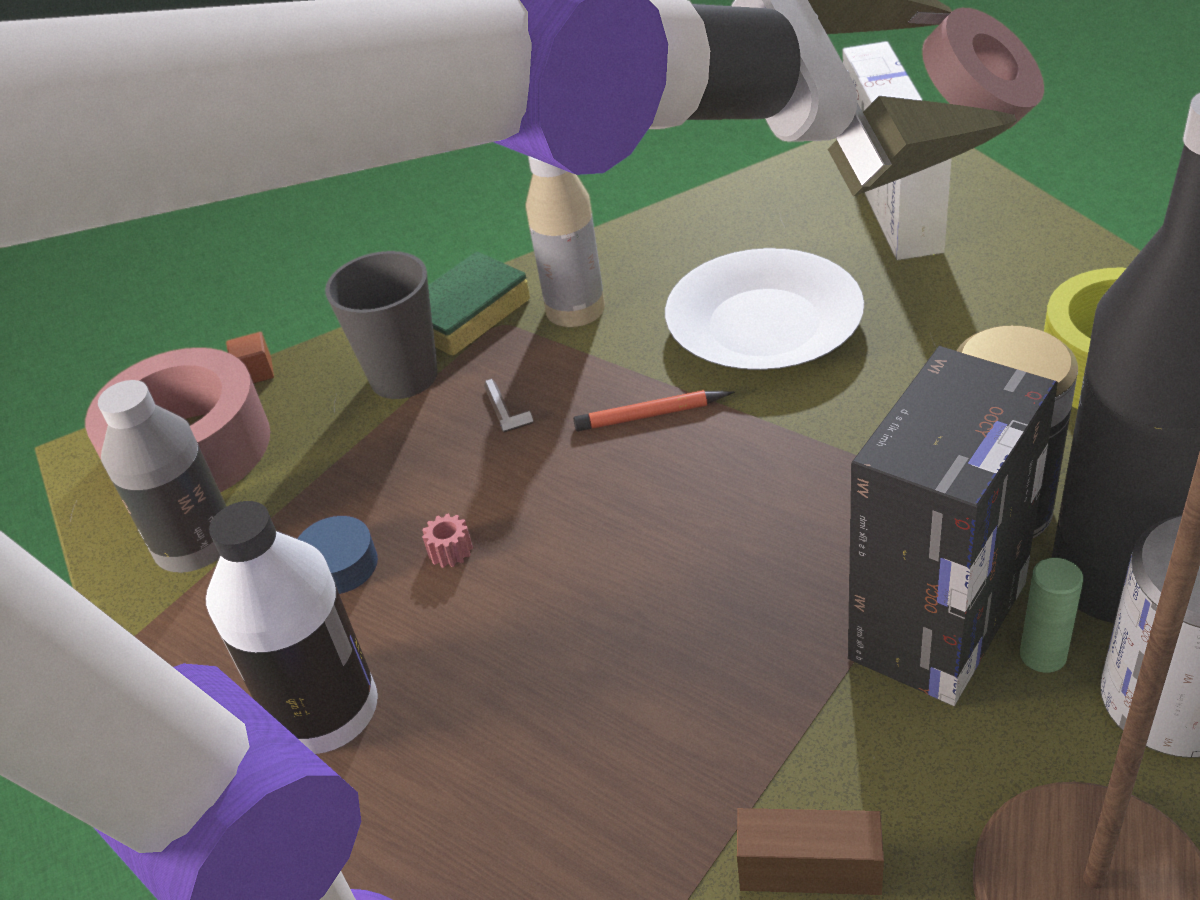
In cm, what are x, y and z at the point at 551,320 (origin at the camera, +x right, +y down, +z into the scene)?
(-3.7, -10.0, 98.7)

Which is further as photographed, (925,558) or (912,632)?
(912,632)

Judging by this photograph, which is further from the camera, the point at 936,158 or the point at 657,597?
the point at 657,597

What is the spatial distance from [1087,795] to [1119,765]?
0.11 metres

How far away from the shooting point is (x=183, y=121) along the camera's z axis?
0.35 meters

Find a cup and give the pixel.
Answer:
[390, 330]

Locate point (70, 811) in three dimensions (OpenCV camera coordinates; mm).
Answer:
(-172, 117, 415)

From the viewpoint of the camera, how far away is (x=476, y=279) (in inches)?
39.22

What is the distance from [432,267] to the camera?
9.026 ft

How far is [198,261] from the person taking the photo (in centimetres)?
288.2

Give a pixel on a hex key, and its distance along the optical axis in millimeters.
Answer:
[503, 409], 906 millimeters

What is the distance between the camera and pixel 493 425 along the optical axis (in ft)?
2.98

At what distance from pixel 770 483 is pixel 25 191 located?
0.58 m

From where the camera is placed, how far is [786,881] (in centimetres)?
62.1

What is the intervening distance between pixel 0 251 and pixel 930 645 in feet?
9.48

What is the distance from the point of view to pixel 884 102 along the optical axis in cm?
59.3

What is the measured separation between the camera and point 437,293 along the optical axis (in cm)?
98.9

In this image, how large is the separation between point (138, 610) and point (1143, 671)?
60.2 centimetres

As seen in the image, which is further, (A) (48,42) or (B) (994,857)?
(B) (994,857)
